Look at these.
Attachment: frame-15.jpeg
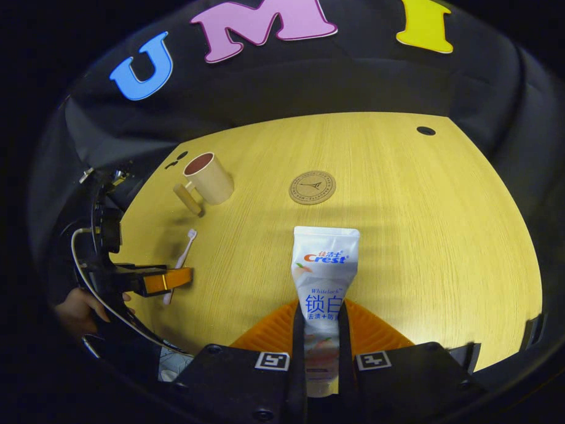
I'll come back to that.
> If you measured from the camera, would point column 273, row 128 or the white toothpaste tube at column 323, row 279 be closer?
The white toothpaste tube at column 323, row 279 is the nearer one.
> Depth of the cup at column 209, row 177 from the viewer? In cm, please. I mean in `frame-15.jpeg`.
That's 37.6cm.
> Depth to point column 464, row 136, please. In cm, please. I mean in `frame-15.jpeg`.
Roughly 34.8cm from the viewpoint.
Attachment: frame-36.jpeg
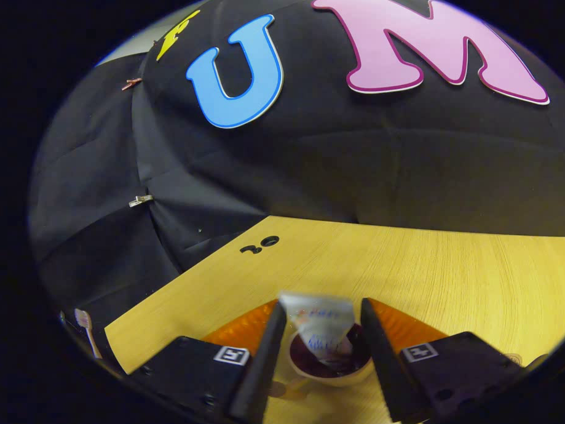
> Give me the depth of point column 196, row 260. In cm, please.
About 78.3cm.
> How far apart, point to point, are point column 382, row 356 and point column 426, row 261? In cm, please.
Straight line: 30.7cm.
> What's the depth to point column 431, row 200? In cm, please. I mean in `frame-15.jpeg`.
About 28.0cm from the camera.
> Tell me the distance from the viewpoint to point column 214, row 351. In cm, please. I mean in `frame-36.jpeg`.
About 6.7cm from the camera.
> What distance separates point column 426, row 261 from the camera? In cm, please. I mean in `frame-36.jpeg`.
Approximately 28.0cm.
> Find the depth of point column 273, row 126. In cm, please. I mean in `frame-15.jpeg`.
Looks like 61.6cm.
